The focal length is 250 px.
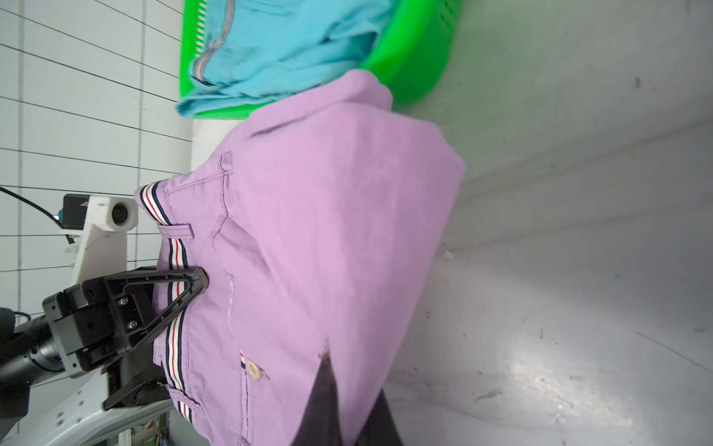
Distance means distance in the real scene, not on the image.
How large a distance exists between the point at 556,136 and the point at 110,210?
314mm

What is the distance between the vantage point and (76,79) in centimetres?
47.6

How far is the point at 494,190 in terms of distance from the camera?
0.166 m

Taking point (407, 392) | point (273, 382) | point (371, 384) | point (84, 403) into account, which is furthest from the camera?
point (84, 403)

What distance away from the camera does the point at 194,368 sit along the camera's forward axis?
212 millimetres

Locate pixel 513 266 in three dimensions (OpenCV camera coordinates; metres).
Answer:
(0.104, 0.026, 0.158)

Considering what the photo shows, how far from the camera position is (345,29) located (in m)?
0.125

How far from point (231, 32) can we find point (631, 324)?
1.154 ft

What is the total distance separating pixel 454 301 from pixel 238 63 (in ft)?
0.818

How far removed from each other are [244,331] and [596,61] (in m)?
0.268

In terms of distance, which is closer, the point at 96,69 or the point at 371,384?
the point at 371,384

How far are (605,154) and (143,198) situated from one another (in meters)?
0.334

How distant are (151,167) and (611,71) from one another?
0.740m

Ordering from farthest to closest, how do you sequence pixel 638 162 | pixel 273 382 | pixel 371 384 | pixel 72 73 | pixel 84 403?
pixel 72 73, pixel 84 403, pixel 273 382, pixel 638 162, pixel 371 384

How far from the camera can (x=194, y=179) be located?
20.2cm

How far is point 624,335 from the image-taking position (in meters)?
0.126

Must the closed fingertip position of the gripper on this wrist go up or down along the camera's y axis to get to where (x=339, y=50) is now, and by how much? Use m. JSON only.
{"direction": "up", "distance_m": 0.132}

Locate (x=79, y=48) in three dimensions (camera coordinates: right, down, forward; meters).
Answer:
(-0.515, -0.311, 0.474)

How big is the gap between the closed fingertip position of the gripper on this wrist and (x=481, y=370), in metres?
0.123

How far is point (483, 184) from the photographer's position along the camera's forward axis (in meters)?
0.171

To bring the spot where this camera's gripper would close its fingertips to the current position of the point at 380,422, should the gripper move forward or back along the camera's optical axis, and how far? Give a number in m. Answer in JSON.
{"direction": "back", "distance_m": 0.033}

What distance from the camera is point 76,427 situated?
31.7 centimetres

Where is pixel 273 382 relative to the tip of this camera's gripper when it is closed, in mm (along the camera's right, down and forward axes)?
(-51, 48, 70)

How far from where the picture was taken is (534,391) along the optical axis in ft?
0.491

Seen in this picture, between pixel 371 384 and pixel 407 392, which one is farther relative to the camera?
pixel 407 392

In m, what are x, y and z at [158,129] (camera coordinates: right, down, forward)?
(-0.440, -0.201, 0.574)

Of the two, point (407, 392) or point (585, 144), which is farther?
point (407, 392)
